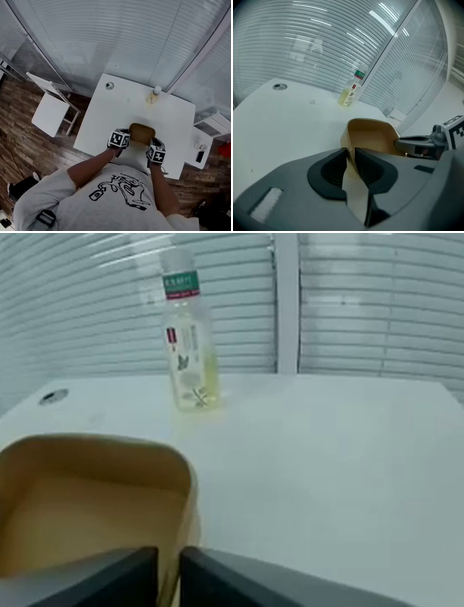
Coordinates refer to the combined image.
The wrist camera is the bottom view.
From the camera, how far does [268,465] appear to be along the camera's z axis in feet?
0.810

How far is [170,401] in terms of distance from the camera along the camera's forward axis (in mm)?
363

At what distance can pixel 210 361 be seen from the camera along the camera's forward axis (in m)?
0.301

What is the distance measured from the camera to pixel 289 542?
18.0cm

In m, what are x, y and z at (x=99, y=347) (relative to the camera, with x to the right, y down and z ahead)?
(-0.271, -0.154, 0.467)

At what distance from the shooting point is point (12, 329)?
0.462 meters

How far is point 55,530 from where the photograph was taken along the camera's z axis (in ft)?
0.471

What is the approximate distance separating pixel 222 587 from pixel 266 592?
0.015 metres

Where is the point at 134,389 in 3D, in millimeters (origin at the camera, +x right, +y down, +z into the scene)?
(-165, -53, 408)

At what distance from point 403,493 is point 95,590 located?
243 millimetres

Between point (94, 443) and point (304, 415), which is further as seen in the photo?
point (304, 415)

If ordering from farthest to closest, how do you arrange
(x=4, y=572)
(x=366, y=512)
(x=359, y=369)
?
1. (x=359, y=369)
2. (x=366, y=512)
3. (x=4, y=572)

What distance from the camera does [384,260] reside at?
0.318 m

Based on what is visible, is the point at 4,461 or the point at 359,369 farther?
the point at 359,369

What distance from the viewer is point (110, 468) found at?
15.5cm

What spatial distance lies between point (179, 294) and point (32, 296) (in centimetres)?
42.3

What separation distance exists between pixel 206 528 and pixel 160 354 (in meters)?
0.360
